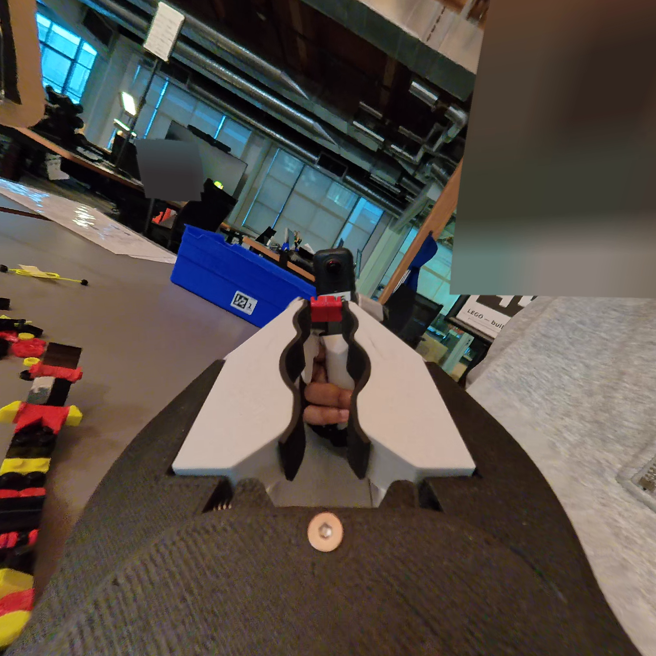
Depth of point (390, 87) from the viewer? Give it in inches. It's roughly 142.4 in from the lens.
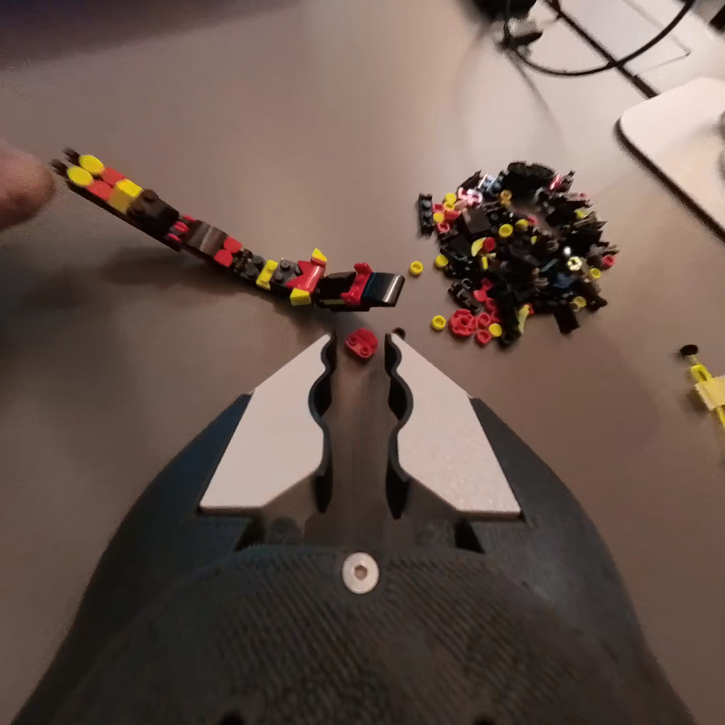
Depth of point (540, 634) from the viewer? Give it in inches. It's roughly 1.7 in from the lens.
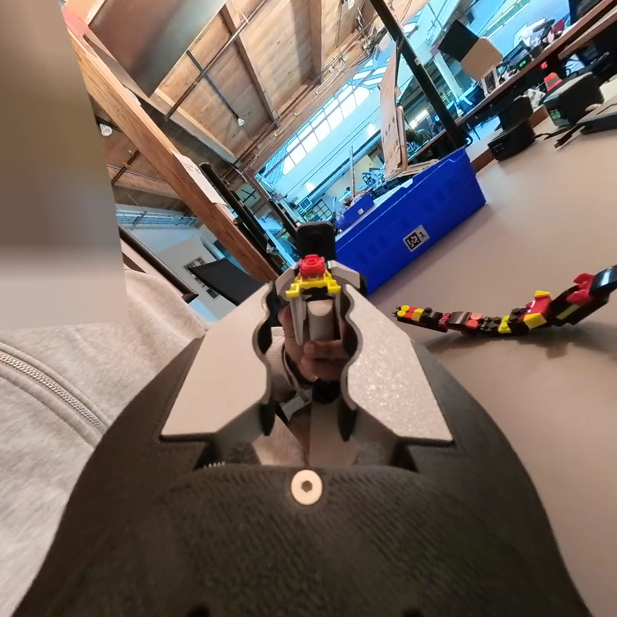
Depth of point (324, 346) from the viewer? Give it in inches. It's roughly 10.1 in from the lens.
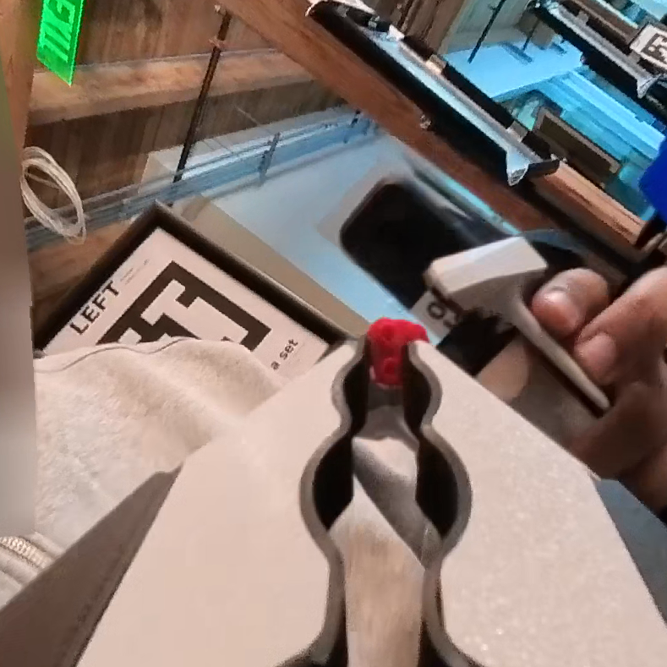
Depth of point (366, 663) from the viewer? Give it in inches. It's roughly 11.5 in from the lens.
